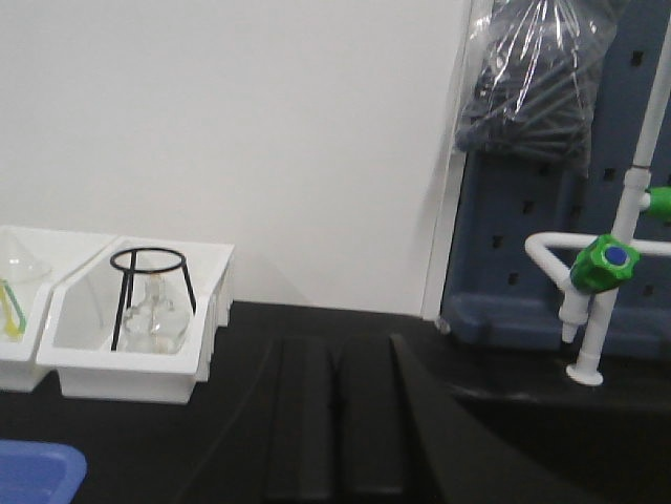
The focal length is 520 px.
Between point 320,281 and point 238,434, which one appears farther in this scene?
point 320,281

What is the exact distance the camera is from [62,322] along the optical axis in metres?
0.522

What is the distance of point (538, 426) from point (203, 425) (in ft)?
1.265

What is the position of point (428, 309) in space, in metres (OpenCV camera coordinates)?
(0.142, 0.109, 0.793)

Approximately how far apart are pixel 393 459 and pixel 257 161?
2.251 ft

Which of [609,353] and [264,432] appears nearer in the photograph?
[264,432]

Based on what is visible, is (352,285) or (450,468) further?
(352,285)

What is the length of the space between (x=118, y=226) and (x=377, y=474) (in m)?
0.763

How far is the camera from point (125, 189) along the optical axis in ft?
2.456

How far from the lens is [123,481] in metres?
0.439

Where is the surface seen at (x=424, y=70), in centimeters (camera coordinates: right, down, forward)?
(12.0, -22.7, 70.6)

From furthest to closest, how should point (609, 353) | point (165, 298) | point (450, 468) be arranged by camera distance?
point (609, 353)
point (165, 298)
point (450, 468)

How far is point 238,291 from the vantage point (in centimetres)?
79.5

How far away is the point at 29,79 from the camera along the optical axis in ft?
2.311

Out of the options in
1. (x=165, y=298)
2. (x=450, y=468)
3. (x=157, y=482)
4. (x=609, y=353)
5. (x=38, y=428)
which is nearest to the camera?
(x=450, y=468)

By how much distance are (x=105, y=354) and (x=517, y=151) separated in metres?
0.521

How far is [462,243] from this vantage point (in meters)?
0.744

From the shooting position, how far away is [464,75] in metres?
0.694

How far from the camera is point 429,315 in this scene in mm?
793

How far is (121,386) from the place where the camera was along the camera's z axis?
1.735 feet

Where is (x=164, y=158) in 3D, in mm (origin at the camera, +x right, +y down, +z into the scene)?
(-243, -113, 736)

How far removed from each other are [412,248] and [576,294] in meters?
0.328

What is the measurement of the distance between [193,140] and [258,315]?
0.874 ft
